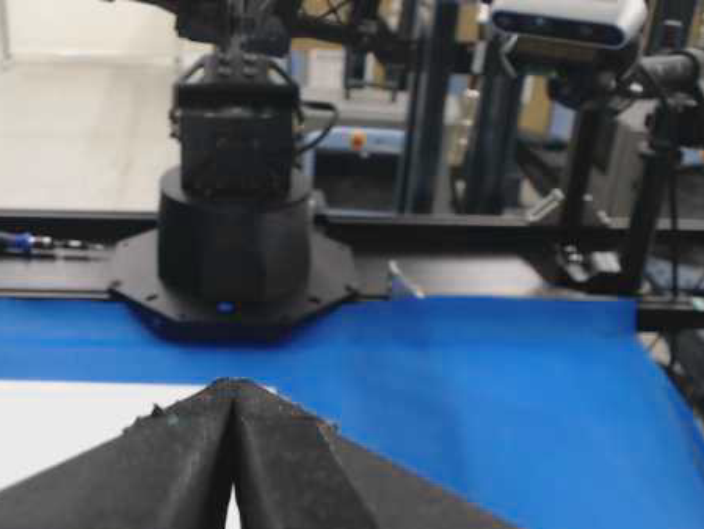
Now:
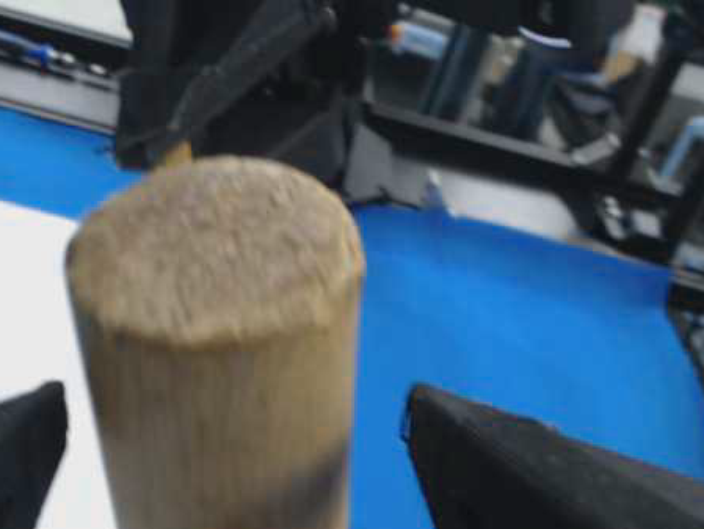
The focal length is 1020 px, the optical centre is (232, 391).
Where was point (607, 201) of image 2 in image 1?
[567, 250]
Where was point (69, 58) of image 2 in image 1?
[48, 240]
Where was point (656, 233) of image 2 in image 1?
[616, 268]
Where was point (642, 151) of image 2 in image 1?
[587, 197]
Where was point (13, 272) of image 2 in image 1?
[26, 440]
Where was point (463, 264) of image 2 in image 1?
[439, 338]
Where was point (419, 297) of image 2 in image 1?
[402, 378]
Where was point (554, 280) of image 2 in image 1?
[527, 333]
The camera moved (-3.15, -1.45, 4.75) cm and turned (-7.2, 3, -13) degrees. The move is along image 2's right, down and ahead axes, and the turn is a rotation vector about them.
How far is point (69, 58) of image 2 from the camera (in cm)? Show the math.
In image 1: (48, 240)
Lens distortion: small
Corrected for the turn = (48, 240) rotated by (7.2, -3, 13) degrees = (42, 59)
Shift in x = 42 - 69 = -27 px
Pixels from centre = 42 - 232 = -190 px
Depth = (focal length * move right - pixels from centre * move ahead) / shift = (1020 * (-3.15) - (-190) * 4.75) / (-27) = (-3213 - (-902.5)) / (-27) = -2310.5 / (-27) = 85.6 cm
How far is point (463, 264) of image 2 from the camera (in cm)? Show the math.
In image 1: (439, 338)
Lens distortion: small
Corrected for the turn = (439, 338) rotated by (7.2, -3, 13) degrees = (407, 253)
Shift in x = 407 - 463 = -56 px
Pixels from centre = 407 - 232 = 175 px
Depth = (focal length * move right - pixels from centre * move ahead) / shift = (1020 * (-3.15) - 175 * 4.75) / (-56) = (-3213 - 831.25) / (-56) = -4044.25 / (-56) = 72.2 cm
